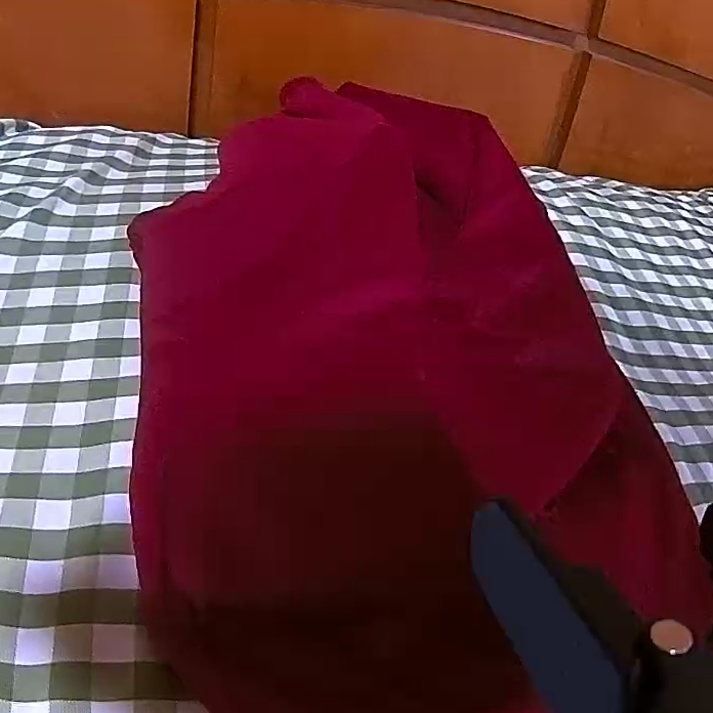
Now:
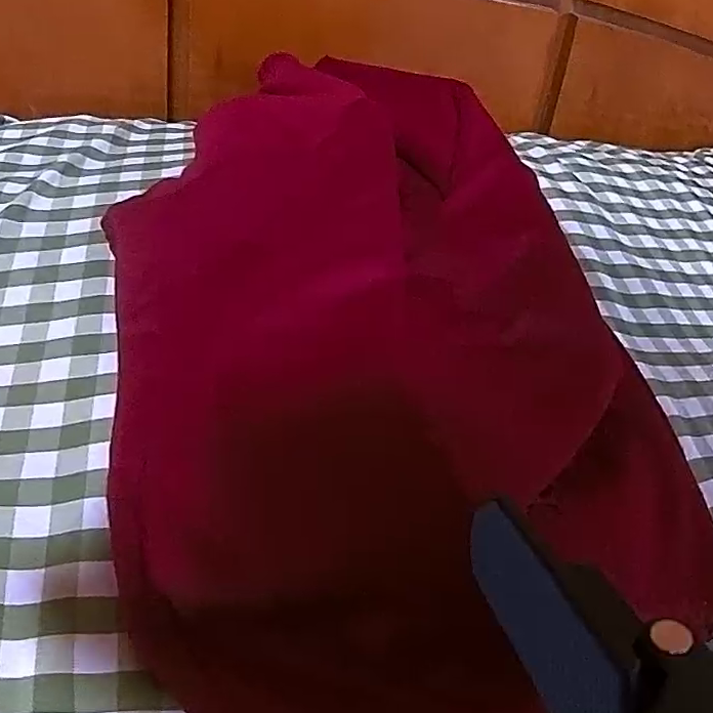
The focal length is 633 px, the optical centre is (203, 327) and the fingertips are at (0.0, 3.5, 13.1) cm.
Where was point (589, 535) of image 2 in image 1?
[590, 547]
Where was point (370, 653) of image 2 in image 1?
[377, 658]
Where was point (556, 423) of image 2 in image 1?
[564, 438]
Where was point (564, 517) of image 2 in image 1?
[566, 530]
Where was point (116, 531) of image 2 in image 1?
[137, 527]
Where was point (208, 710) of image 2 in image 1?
[222, 706]
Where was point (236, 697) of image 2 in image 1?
[250, 696]
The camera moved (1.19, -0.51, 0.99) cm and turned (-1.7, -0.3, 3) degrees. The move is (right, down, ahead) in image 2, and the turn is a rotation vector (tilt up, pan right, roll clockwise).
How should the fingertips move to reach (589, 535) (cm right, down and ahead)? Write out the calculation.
In image 1: (590, 547)
Lens distortion: large, but it mostly cancels out here
Without the rotation = (590, 547) rotated by (1.7, 0.3, -3) degrees = (601, 506)
Disparity in y = 506 - 535 = -29 px
Pixels from centre = 506 - 327 = 179 px
Depth = (focal length · move down - pixels from centre · move ahead) / disparity = (633 · (-0.51) - 179 · 0.99) / (-29) = (-322.83 - 177.21) / (-29) = -500.04 / (-29) = 17.2 cm
Right of the camera ≈ 12.7 cm
Down from the camera ≈ 6.9 cm
Offset = (right, down, depth) - fingertips = (12.7, 6.9, 17.2) - (0.0, 3.5, 13.1) = (12.7, 3.4, 4.1) cm
Between the fingers? no
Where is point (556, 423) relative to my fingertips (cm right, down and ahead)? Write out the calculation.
In image 1: (564, 438)
Lens distortion: large, but it mostly cancels out here
Without the rotation = (564, 438) rotated by (1.7, 0.3, -3) degrees = (572, 400)
Disparity in y = 400 - 423 = -23 px
Pixels from centre = 400 - 327 = 73 px
Depth = (focal length · move down - pixels from centre · move ahead) / disparity = (633 · (-0.51) - 73 · 0.99) / (-23) = (-322.83 - 72.27) / (-23) = -395.1 / (-23) = 17.2 cm
Right of the camera ≈ 10.9 cm
Down from the camera ≈ 3.0 cm
Offset = (right, down, depth) - fingertips = (10.9, 3.0, 17.2) - (0.0, 3.5, 13.1) = (10.9, -0.5, 4.1) cm
Between the fingers? no
